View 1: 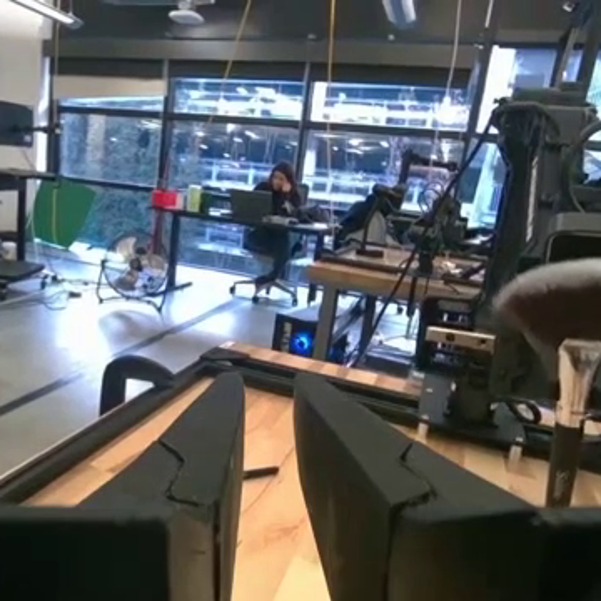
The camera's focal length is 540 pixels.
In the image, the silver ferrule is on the right.
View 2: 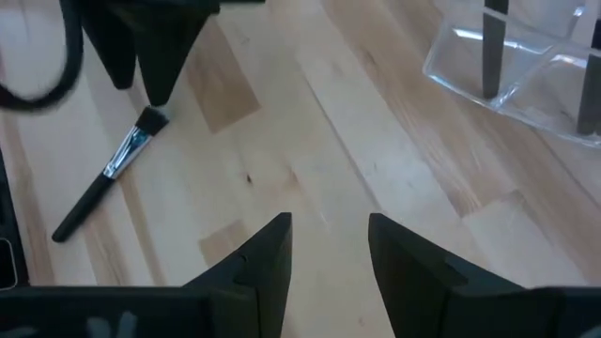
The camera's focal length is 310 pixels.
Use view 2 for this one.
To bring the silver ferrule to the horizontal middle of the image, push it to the right.
